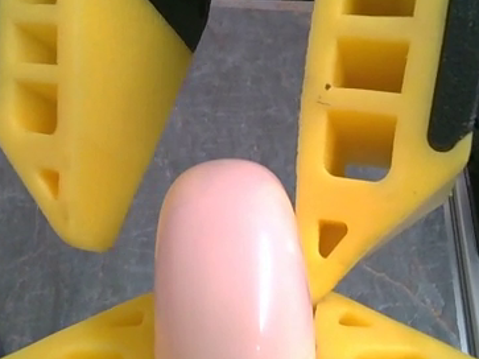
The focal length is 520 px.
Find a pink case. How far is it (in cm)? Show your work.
Position in the image: (236, 276)
Endpoints: (155, 302), (310, 302)
Apparent span = 310 - 155 = 155 px
Real span ≈ 1.9 cm
Distance = focal length × real span / apparent span = 520 × 1.9 / 155 = 6.4 cm
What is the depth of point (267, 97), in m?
0.571
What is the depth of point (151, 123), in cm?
12.4
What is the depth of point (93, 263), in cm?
43.1
